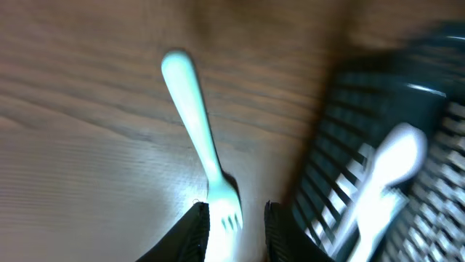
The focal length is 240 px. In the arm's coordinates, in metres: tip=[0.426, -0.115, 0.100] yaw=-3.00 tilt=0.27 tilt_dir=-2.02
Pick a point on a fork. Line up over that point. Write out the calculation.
Fork: at (178, 70)
Where the gripper would land: (213, 144)
Offset right in the image ~ -0.025 m
Offset up in the image ~ 0.058 m
Image right, in the arm's axes = (cos(yaw), sin(yaw)) = (cos(-3.00), sin(-3.00)) = (-0.990, -0.141)
Image up, in the arm's axes = (-sin(yaw), cos(yaw)) = (0.141, -0.990)
Move = offset right * image right + offset up * image up = -0.025 * (-0.990, -0.141) + 0.058 * (0.141, -0.990) = (0.033, -0.054) m
New position = tip + move = (0.426, -0.115) + (0.033, -0.054) = (0.459, -0.169) m
Length of the move = sqrt(0.033**2 + (-0.054)**2) = 0.063 m
Lined up already (within 0.02 m)? 0.063 >= 0.02, so no
